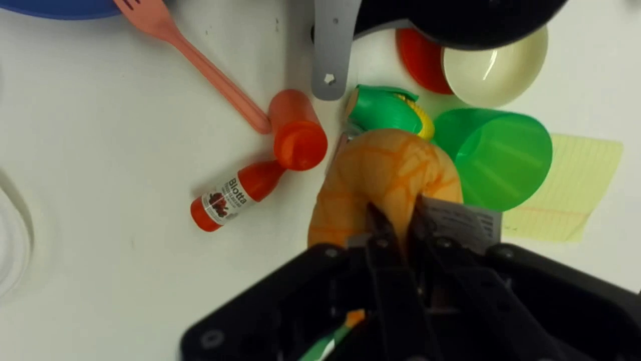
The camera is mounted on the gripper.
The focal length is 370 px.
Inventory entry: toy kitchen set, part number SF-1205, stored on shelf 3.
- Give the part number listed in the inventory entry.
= SF-1205
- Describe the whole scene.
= A black gripper reaches over a white table and is at an orange-tan item with a criss-cross pattern. Around it are a toy-like red bottle, a red cup, a green cup, a fork, a small white bowl and a yellow sheet of paper. Part of a dark pan and the edge of a blue dish show at the top.
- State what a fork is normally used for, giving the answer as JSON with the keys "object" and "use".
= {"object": "fork", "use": "picking up and eating food"}
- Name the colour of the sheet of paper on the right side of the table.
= Pale yellow
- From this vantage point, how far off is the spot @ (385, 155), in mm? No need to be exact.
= 174
